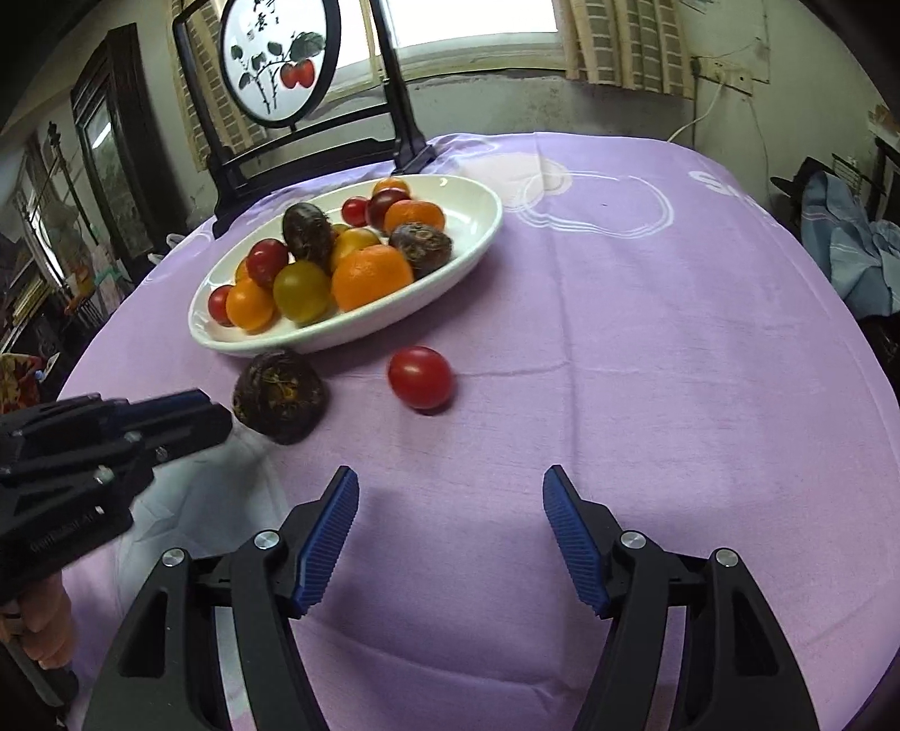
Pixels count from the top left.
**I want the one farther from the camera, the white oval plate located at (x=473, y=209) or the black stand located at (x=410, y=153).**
The more distant is the black stand.

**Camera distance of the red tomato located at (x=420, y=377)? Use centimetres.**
It's about 14.7 centimetres away.

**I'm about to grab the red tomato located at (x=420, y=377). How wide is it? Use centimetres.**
It measures about 2.7 centimetres.

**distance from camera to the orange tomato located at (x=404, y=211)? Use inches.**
The camera is 8.8 inches from the orange tomato located at (x=404, y=211).

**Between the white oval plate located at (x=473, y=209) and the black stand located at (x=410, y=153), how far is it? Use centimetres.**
Roughly 21.6 centimetres.

